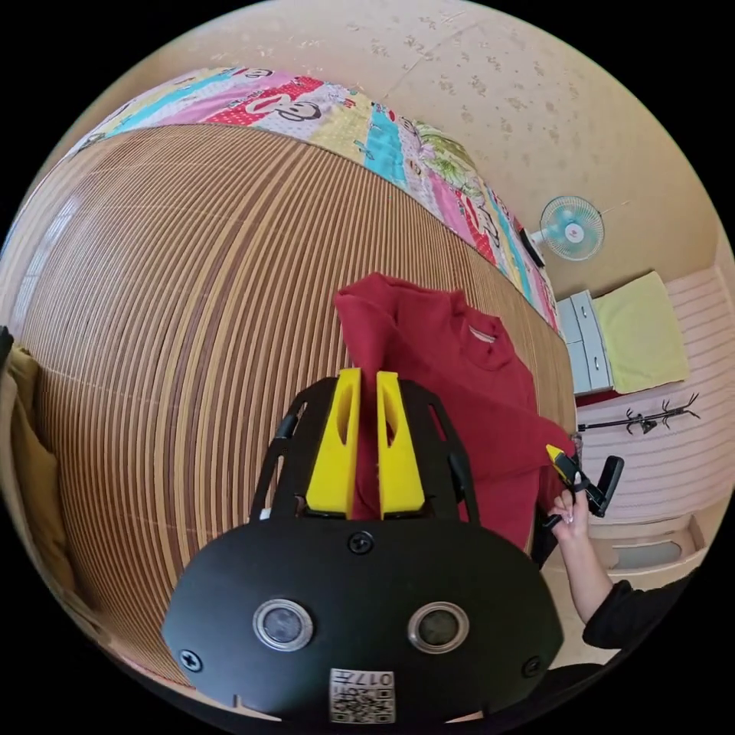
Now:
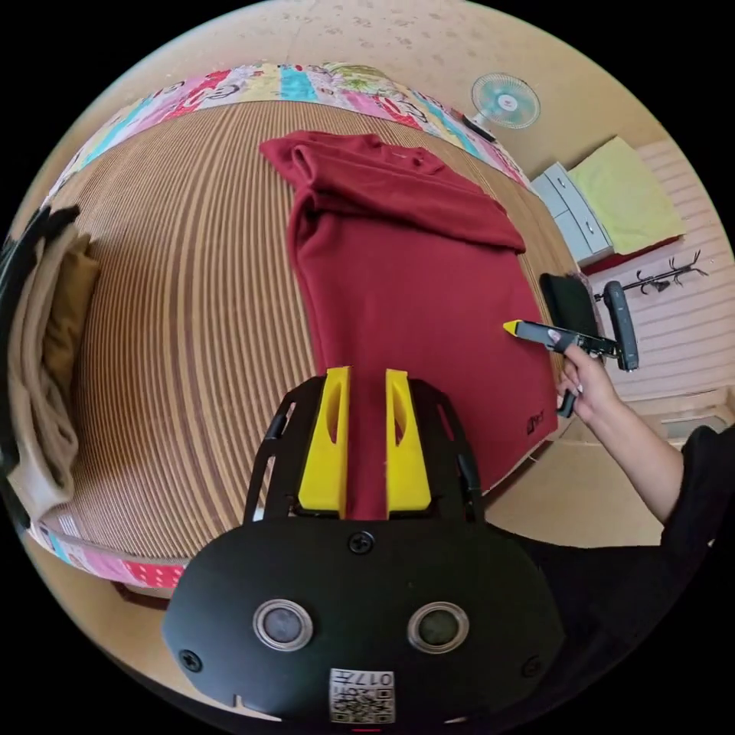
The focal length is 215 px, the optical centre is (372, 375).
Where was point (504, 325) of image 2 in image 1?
hidden
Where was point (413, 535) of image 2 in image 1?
on the gripper
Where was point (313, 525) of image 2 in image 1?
on the gripper
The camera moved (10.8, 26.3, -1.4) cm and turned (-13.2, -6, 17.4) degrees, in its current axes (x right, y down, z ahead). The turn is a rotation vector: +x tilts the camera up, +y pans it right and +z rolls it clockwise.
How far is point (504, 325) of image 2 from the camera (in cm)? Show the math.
Same point in image 1: hidden, so can't triangulate
Depth ≈ 31.8 cm
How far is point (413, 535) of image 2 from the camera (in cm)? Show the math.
Same point in image 1: it moves with the camera, so can't triangulate
Depth ≈ 4.8 cm
